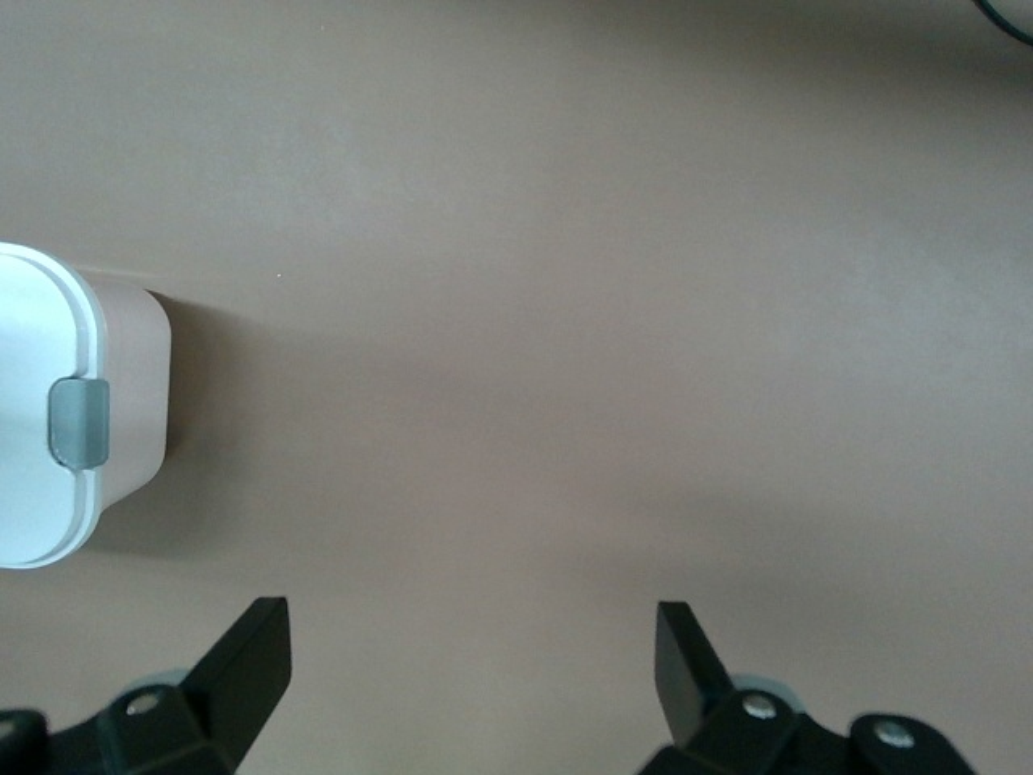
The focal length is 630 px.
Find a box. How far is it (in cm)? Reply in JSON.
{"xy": [49, 427], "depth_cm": 44.3}
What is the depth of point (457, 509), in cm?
60.6
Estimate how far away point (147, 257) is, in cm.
58.0
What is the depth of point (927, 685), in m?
0.619
